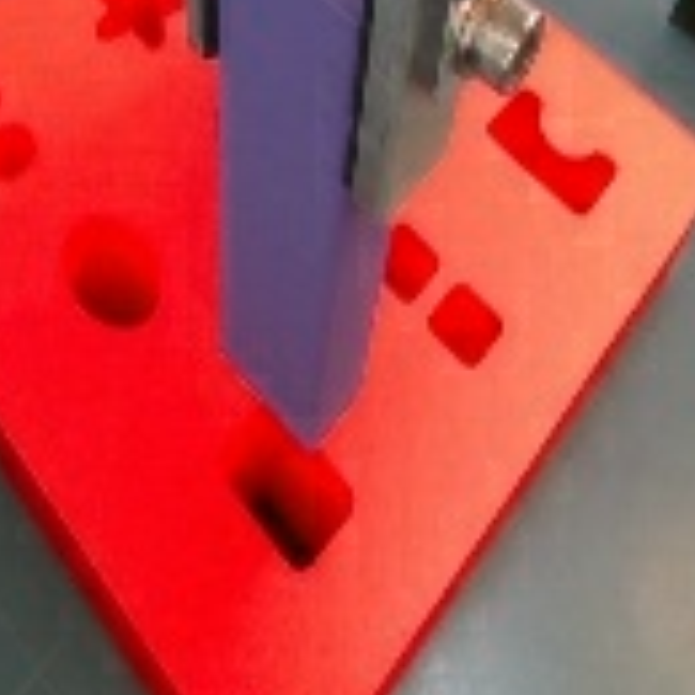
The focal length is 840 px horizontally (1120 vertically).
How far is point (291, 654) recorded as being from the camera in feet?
0.714

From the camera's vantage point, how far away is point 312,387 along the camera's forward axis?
18.5 cm

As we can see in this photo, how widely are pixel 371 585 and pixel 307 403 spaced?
2.16 inches

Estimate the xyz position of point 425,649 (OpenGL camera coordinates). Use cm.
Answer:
(2.3, -7.1, -27.4)

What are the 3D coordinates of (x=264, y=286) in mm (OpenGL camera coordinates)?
(-18, 10, -177)

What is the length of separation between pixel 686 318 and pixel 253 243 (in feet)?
0.740

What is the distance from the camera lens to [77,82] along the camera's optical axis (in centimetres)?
28.4

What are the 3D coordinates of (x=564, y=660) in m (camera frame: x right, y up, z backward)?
(0.067, -0.073, -0.279)

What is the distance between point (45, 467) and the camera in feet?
0.746

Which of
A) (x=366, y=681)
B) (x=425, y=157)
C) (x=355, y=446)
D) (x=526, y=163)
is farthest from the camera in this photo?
(x=526, y=163)

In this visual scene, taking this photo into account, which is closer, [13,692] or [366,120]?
[366,120]

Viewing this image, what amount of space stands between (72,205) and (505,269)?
0.141 meters

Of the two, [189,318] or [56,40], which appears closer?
[189,318]

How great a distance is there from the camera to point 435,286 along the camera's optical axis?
0.880ft

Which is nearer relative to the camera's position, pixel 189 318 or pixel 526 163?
pixel 189 318

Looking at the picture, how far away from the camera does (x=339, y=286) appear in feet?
0.534

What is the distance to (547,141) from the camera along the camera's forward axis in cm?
30.1

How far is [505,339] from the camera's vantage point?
26.4 cm

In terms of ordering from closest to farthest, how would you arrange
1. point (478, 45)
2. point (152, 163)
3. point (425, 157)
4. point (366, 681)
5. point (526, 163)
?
point (478, 45) < point (425, 157) < point (366, 681) < point (152, 163) < point (526, 163)

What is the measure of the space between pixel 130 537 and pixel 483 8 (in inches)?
6.07

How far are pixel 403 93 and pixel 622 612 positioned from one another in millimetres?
208

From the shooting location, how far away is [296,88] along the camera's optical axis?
13.6 cm

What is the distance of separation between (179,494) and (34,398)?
1.89 inches
